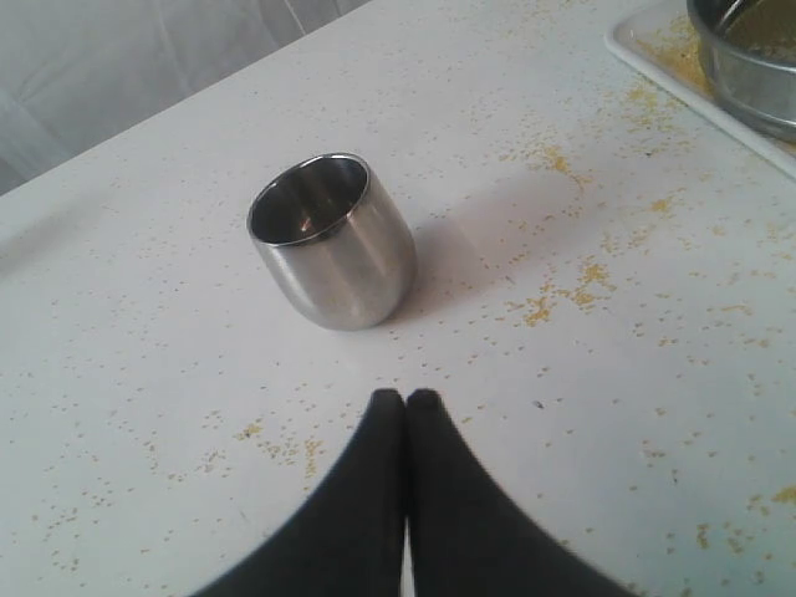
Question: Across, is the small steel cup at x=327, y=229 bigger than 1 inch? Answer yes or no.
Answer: Yes.

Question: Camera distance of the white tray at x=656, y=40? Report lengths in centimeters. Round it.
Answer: 42 centimeters.

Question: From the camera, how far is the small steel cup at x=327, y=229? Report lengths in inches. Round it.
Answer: 11 inches.

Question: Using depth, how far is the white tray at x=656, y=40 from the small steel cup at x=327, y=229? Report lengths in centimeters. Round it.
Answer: 29 centimeters.

